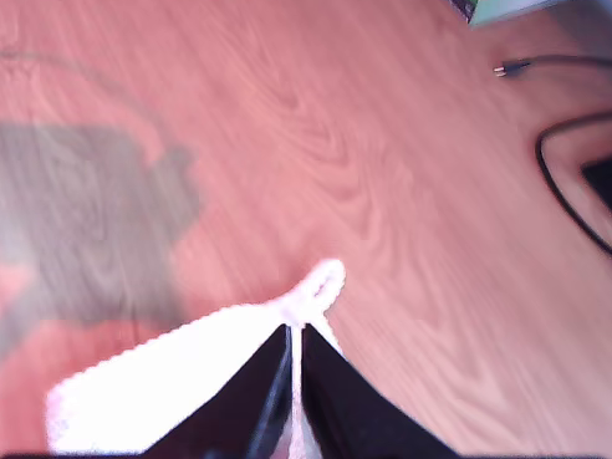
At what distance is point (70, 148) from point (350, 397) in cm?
33.7

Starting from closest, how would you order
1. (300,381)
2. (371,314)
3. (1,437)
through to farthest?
(300,381) < (1,437) < (371,314)

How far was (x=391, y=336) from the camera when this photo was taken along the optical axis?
33.2cm

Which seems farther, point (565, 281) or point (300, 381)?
point (565, 281)

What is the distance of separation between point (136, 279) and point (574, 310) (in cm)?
26.9

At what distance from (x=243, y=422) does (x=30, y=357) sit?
0.258m

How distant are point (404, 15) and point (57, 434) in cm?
41.7

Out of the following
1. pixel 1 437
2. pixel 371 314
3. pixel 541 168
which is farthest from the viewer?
pixel 541 168

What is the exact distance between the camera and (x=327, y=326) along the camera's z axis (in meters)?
0.329

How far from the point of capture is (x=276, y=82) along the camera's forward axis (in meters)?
0.433

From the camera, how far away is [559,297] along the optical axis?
361 millimetres

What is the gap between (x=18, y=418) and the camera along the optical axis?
0.283 metres

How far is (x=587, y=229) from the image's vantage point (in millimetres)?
390

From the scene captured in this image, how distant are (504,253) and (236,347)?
0.187 metres

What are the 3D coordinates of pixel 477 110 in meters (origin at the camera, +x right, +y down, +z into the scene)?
(0.133, -0.093, 0.443)

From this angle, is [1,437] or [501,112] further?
[501,112]

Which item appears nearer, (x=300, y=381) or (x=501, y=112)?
(x=300, y=381)

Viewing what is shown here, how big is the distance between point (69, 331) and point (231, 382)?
24.4 centimetres

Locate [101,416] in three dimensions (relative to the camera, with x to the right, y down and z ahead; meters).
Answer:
(-0.101, 0.092, 0.277)

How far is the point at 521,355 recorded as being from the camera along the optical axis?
0.337 m

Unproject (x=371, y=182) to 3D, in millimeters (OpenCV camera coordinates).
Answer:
(45, -33, 392)

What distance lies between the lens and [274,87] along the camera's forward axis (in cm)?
42.9

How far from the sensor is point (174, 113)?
0.403 metres
